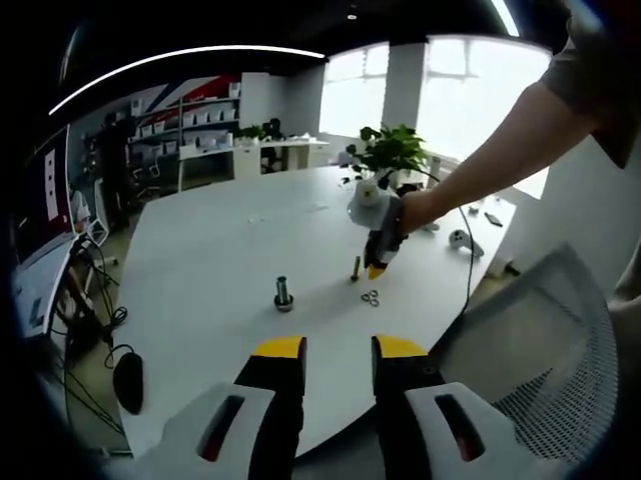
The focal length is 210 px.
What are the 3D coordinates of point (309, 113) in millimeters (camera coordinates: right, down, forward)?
(-603, -3158, 4393)

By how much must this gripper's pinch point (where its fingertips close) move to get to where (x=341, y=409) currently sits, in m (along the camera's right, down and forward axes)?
(0.010, 0.165, 0.092)

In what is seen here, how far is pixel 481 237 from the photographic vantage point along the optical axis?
2.306ft

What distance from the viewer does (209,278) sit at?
399mm

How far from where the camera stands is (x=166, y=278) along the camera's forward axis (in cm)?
37.5

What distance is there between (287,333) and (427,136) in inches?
118.50

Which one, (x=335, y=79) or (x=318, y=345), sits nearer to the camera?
(x=318, y=345)

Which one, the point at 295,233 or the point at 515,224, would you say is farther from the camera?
the point at 515,224

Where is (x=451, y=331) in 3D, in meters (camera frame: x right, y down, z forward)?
(0.220, 0.165, 0.335)

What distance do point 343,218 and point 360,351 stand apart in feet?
1.574

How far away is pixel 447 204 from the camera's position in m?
0.286

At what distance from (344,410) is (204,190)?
106.4cm

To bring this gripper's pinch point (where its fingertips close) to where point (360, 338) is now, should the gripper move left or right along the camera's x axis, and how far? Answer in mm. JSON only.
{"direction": "right", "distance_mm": 43}

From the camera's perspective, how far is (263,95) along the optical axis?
14.790ft

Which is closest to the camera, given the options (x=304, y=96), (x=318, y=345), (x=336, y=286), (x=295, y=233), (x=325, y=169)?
(x=318, y=345)

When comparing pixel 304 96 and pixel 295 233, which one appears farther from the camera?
pixel 304 96

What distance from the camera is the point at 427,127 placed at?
2.406 m

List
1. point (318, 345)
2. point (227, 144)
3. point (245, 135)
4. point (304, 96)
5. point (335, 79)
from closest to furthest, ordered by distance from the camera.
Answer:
point (318, 345) < point (227, 144) < point (245, 135) < point (335, 79) < point (304, 96)

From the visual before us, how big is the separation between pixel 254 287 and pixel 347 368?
0.237 m

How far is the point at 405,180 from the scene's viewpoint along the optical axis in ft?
3.784

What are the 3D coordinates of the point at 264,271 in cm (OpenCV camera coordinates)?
(-15.2, 5.8, 44.0)

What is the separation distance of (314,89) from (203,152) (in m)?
3.227

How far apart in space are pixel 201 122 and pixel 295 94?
2.565 meters

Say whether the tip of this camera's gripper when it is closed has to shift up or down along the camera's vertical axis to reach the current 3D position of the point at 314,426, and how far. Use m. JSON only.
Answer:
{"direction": "down", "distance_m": 0.177}

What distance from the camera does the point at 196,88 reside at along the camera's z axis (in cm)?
343.8

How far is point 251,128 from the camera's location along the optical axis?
9.744 feet

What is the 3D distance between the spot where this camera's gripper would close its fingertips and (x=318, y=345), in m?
0.209
